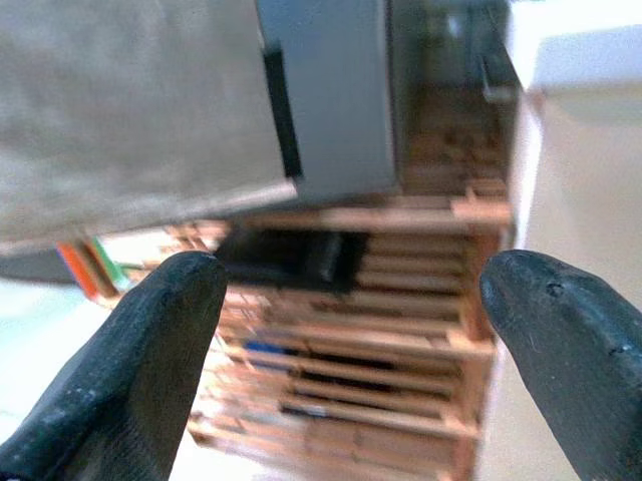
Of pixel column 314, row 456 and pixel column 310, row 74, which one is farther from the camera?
Pixel column 314, row 456.
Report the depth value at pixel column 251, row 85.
31.8 centimetres.
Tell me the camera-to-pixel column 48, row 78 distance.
31.2 centimetres.
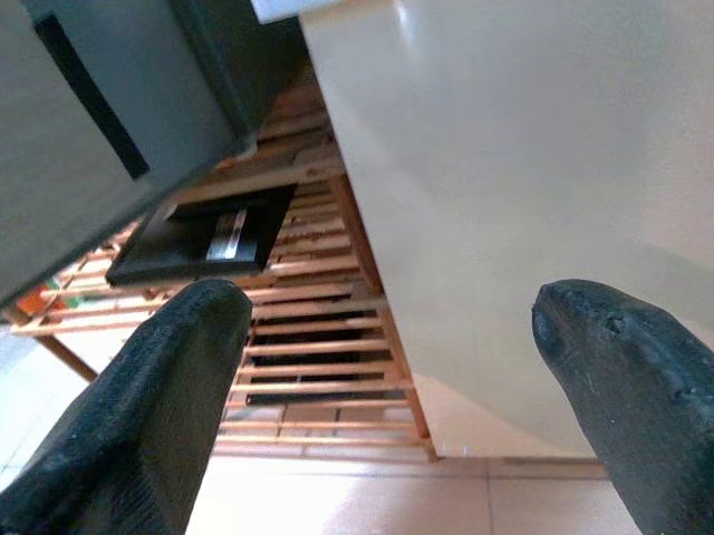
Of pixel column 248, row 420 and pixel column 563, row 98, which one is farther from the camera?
Pixel column 248, row 420.
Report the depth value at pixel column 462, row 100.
29.1 centimetres.
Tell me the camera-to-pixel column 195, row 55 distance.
37.6 centimetres.
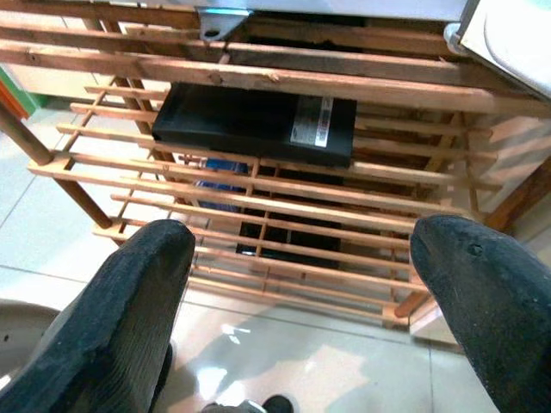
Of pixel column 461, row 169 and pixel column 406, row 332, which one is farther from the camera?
Pixel column 406, row 332.
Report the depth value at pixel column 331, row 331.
78.1 centimetres.
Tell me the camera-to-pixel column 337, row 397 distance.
72.2 centimetres.
